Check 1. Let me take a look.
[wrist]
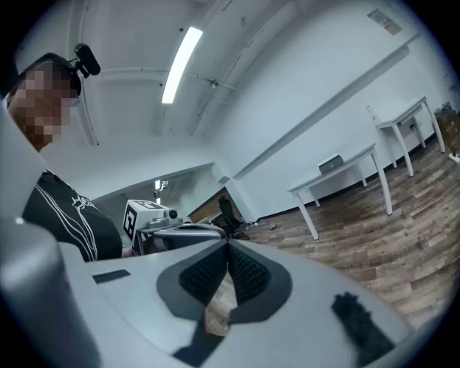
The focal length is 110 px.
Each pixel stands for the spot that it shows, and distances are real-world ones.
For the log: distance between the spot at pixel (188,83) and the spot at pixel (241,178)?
approx. 2.54 meters

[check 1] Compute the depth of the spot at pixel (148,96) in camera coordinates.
approx. 1.49 meters

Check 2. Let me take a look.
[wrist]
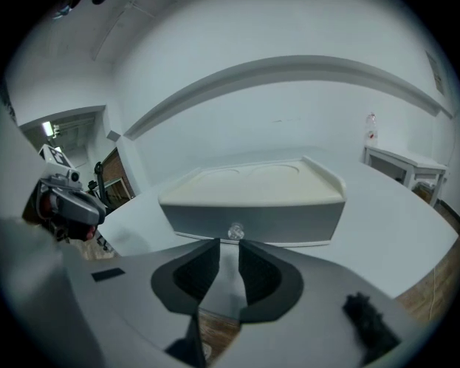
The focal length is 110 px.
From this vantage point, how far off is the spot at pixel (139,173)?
approx. 1.71 meters

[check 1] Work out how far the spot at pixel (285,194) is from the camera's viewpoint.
approx. 2.31 meters

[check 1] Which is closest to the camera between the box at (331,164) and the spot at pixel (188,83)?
the box at (331,164)

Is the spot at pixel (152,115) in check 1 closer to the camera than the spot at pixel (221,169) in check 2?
no

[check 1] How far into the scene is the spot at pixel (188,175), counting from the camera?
approx. 4.86 meters

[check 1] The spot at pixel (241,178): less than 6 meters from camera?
yes

